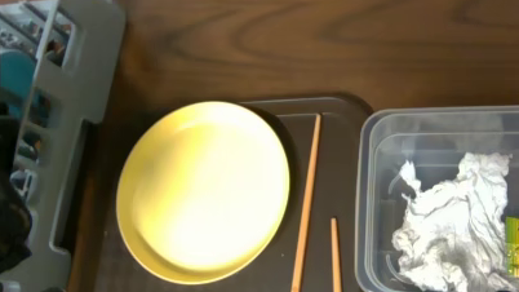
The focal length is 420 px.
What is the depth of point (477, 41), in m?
0.40
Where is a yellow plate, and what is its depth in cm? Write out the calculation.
Position in the image: (204, 178)
Opposite edges: (202, 104), (202, 282)
Apparent size = 282 - 104 = 178 px
True size ≈ 18.5 cm
Depth = focal length · true size / apparent size = 420 · 18.5 / 178 = 43.7 cm
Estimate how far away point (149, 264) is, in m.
0.41
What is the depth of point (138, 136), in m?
0.47
